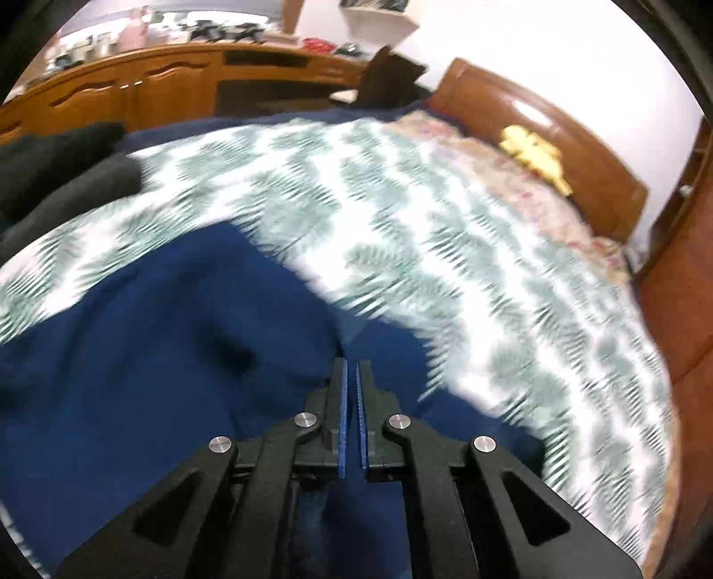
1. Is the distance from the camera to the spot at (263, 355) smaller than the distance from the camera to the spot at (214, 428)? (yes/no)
no
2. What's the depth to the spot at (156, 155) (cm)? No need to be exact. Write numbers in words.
thirty-seven centimetres
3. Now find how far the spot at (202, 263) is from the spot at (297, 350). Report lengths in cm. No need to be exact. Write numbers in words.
eleven centimetres
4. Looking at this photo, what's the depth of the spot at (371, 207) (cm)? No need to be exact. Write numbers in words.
forty centimetres
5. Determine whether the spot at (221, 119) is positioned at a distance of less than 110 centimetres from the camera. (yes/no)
yes
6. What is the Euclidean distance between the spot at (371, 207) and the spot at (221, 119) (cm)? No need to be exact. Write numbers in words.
forty-eight centimetres
